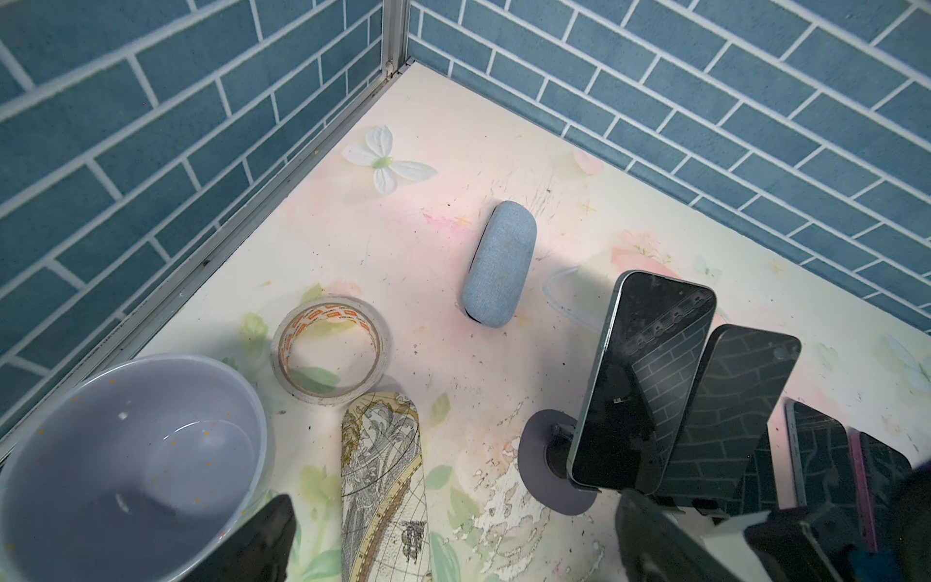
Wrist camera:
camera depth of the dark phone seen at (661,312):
0.22 m
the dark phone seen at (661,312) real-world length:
0.14 m
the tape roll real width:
0.10 m
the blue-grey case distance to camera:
0.34 m
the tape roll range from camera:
0.30 m
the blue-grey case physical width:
0.06 m
